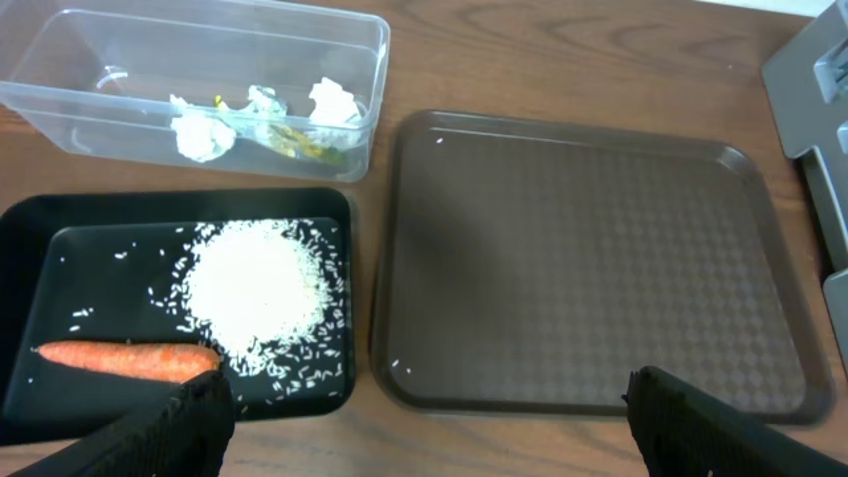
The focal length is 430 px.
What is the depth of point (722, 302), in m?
0.413
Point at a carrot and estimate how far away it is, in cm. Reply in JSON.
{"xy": [172, 363], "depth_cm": 31.7}
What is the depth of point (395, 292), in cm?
38.5
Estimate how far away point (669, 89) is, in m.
0.532
